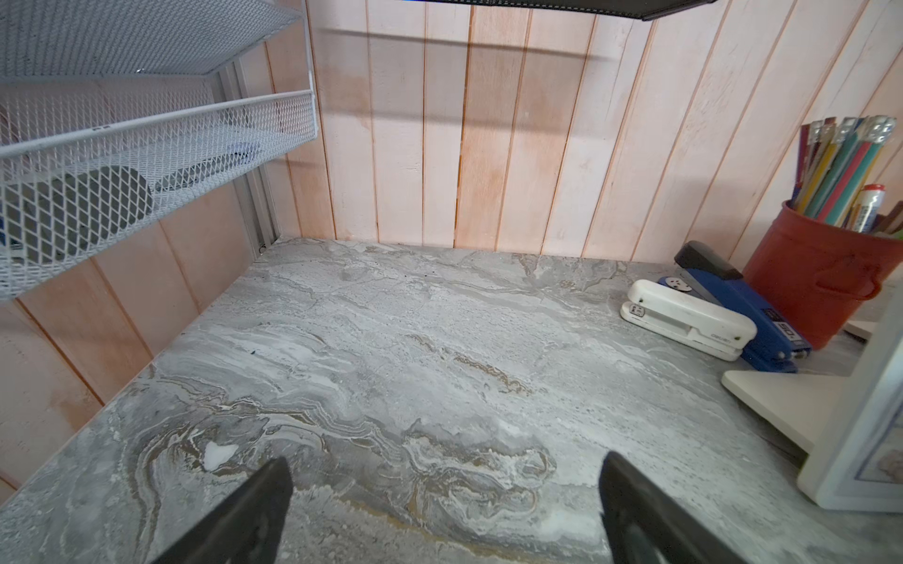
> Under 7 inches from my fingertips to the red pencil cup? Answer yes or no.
No.
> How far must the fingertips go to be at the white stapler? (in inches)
12.5 inches away.
